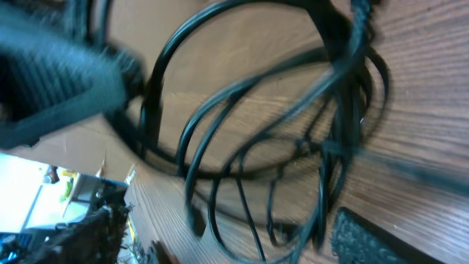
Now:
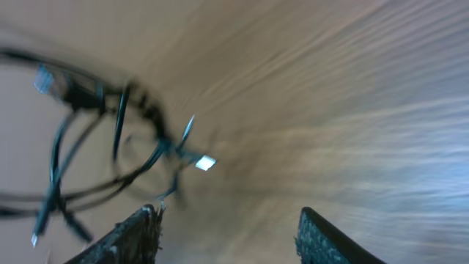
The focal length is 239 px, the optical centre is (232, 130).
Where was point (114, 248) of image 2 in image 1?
on the gripper
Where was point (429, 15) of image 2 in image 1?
out of view
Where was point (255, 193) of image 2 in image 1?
[378, 179]
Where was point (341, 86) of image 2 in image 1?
out of view
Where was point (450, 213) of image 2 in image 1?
out of view
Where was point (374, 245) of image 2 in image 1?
out of view
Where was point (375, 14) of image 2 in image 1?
out of view
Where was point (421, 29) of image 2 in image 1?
out of view
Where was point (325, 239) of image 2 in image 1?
on the gripper
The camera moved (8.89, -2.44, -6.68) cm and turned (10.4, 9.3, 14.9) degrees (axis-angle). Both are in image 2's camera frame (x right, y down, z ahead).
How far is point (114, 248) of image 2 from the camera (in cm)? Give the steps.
In image 1: it moves with the camera, so can't triangulate
Depth by eye: about 6.1 cm
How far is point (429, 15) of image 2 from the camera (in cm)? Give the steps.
In image 1: out of view, so can't triangulate
Depth by eye: about 21.1 cm
